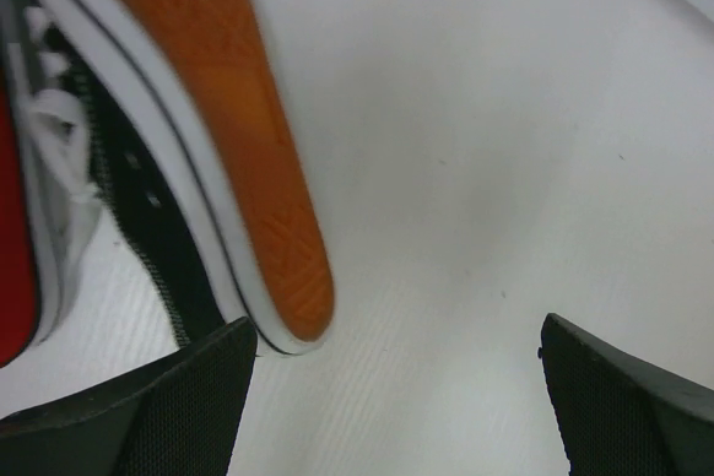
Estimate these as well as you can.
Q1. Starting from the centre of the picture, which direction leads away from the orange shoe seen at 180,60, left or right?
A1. right

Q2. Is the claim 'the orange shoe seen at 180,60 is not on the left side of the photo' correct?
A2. no

